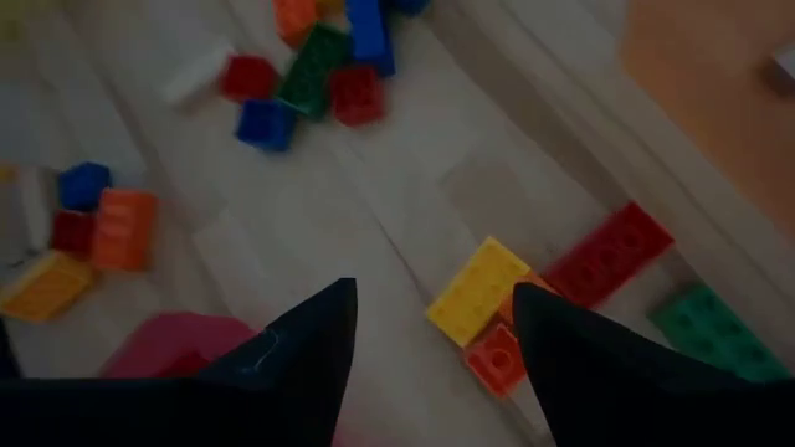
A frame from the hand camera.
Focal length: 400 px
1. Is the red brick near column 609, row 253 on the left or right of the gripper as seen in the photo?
right
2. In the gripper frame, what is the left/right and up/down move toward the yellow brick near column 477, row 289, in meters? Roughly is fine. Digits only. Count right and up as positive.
0.04, -0.07
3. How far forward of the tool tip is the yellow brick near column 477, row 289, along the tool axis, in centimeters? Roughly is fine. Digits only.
12
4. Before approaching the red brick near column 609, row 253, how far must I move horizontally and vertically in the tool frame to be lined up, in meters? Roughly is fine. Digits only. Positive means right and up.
0.11, -0.04
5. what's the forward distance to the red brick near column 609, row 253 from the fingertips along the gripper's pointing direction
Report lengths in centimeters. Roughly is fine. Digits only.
11
